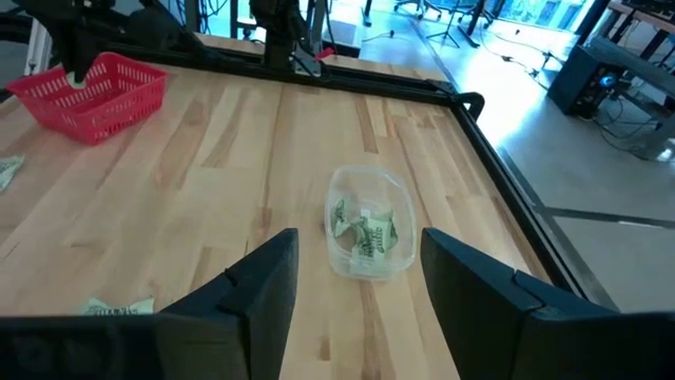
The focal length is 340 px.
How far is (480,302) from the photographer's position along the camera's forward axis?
0.239 feet

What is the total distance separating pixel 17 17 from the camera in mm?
626

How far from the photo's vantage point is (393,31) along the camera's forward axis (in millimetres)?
3954

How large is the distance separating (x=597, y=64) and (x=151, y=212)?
3.607m

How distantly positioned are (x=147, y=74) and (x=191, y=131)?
0.375ft

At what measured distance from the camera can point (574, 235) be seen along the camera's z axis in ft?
6.100

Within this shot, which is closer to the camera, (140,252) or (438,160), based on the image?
(140,252)

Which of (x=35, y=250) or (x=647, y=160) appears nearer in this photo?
(x=35, y=250)

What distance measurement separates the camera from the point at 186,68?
0.636 metres

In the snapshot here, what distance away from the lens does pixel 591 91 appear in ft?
9.758

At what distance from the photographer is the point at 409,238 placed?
1.349 ft

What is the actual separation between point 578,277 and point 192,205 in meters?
0.456

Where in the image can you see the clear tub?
(367,220)

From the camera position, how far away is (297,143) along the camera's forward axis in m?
0.524

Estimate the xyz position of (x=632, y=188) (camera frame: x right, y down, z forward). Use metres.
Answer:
(2.049, -0.002, 2.345)

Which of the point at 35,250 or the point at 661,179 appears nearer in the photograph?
the point at 35,250

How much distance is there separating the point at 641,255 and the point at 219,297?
8.082 ft

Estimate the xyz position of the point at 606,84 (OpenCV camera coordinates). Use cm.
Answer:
(234.9, -89.6, 293.9)
